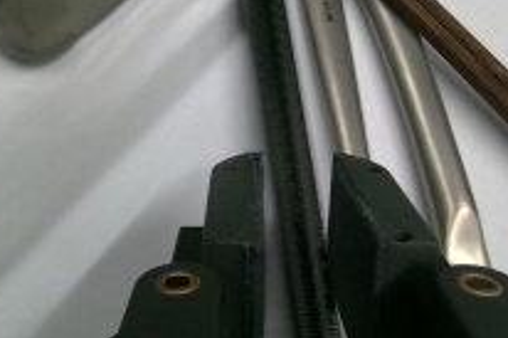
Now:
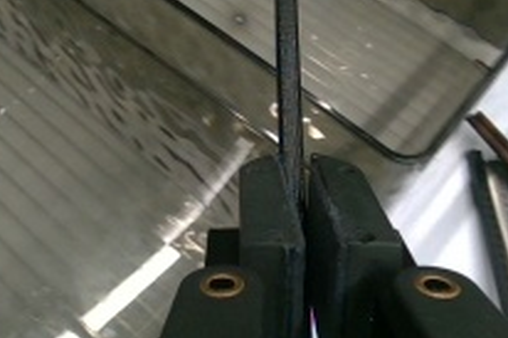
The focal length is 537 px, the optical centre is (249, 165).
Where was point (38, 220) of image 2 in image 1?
out of view
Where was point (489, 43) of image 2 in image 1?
out of view
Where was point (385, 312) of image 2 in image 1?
on the gripper
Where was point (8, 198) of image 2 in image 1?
out of view
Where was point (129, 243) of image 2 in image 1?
out of view
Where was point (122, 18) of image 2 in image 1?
out of view
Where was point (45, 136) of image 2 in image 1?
out of view
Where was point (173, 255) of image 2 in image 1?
out of view
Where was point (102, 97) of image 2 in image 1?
out of view
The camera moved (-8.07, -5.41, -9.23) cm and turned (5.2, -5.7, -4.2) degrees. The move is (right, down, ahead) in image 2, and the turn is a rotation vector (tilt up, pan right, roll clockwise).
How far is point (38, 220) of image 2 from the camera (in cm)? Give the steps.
Same point in image 1: out of view, so can't triangulate
Depth ≈ 22.6 cm
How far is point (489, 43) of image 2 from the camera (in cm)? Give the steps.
Same point in image 1: out of view, so can't triangulate
Depth ≈ 30.9 cm
